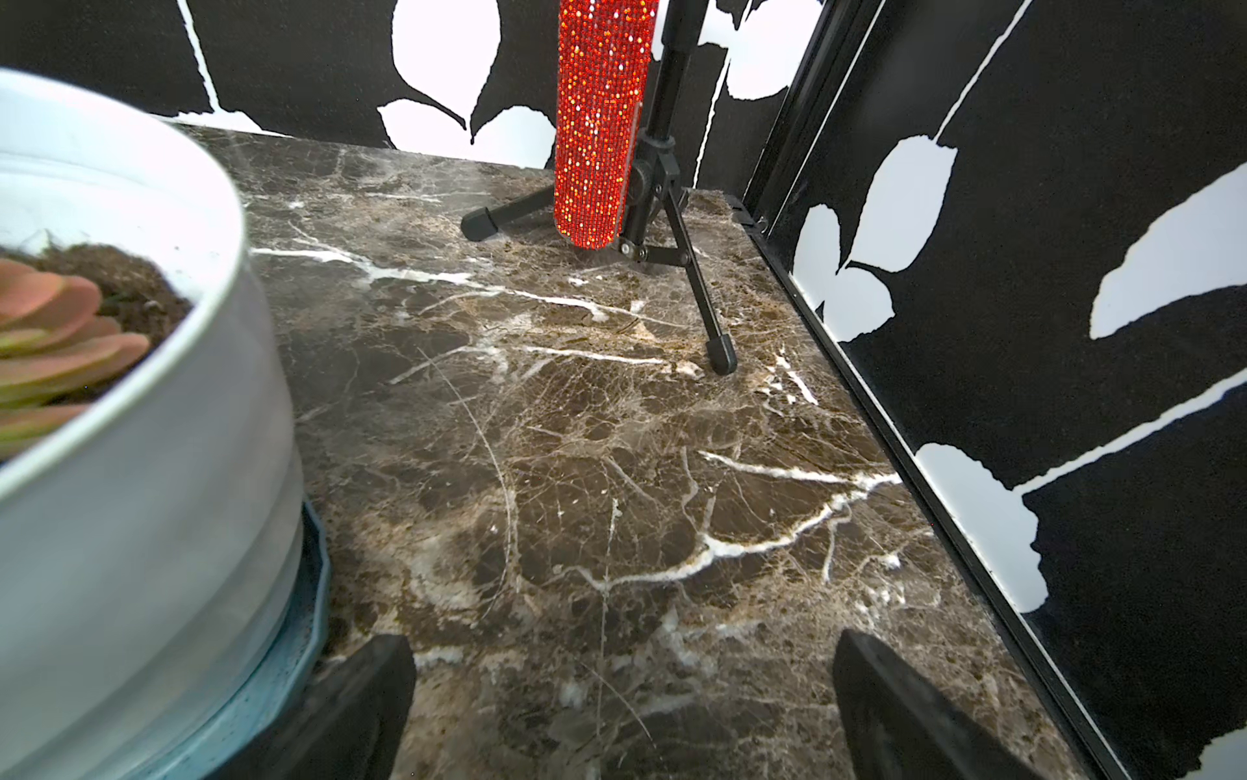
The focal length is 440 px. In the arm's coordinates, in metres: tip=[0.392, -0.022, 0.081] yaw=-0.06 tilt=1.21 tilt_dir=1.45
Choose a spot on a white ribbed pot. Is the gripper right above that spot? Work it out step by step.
White ribbed pot: pixel (153, 532)
Spot straight below the gripper: (581, 713)
Error right in the image ≈ -0.077 m
Error up in the image ≈ 0.003 m
Image right, in the arm's axes = (cos(yaw), sin(yaw)) = (cos(-0.06), sin(-0.06)) = (0.998, -0.060)
Image up, in the arm's axes = (-sin(yaw), cos(yaw)) = (0.060, 0.998)
Move = error right · image right + error up · image up = -0.077 · (0.998, -0.060) + 0.003 · (0.060, 0.998) = (-0.077, 0.008) m
New position = tip + move = (0.392, -0.022) + (-0.077, 0.008) = (0.315, -0.014) m
Length of the move = √((-0.077)² + 0.008²) = 0.077 m
Lined up (within 0.02 m)? 0.077 ≥ 0.02, so no
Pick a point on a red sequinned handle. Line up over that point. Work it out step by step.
Red sequinned handle: pixel (604, 28)
Spot straight below the gripper: (581, 713)
Error right in the image ≈ -0.021 m, ignoring height (the point only appears right of the landing spot because of the viewpoint)
Error up in the image ≈ 0.180 m
Image right, in the arm's axes = (cos(yaw), sin(yaw)) = (cos(-0.06), sin(-0.06)) = (0.998, -0.060)
Image up, in the arm's axes = (-sin(yaw), cos(yaw)) = (0.060, 0.998)
Move = error right · image right + error up · image up = -0.021 · (0.998, -0.060) + 0.180 · (0.060, 0.998) = (-0.010, 0.181) m
New position = tip + move = (0.392, -0.022) + (-0.010, 0.181) = (0.382, 0.159) m
Length of the move = √((-0.010)² + 0.181²) = 0.181 m
Lined up to begin with (within 0.02 m)? 0.181 ≥ 0.02, so no
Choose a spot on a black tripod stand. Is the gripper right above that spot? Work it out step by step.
Black tripod stand: pixel (655, 190)
Spot straight below the gripper: (581, 713)
Error right in the image ≈ 0.020 m
Error up in the image ≈ 0.233 m
Image right, in the arm's axes = (cos(yaw), sin(yaw)) = (cos(-0.06), sin(-0.06)) = (0.998, -0.060)
Image up, in the arm's axes = (-sin(yaw), cos(yaw)) = (0.060, 0.998)
Move = error right · image right + error up · image up = 0.020 · (0.998, -0.060) + 0.233 · (0.060, 0.998) = (0.034, 0.231) m
New position = tip + move = (0.392, -0.022) + (0.034, 0.231) = (0.426, 0.209) m
Length of the move = √(0.034² + 0.231²) = 0.233 m
Lined up (within 0.02 m)? 0.233 ≥ 0.02, so no
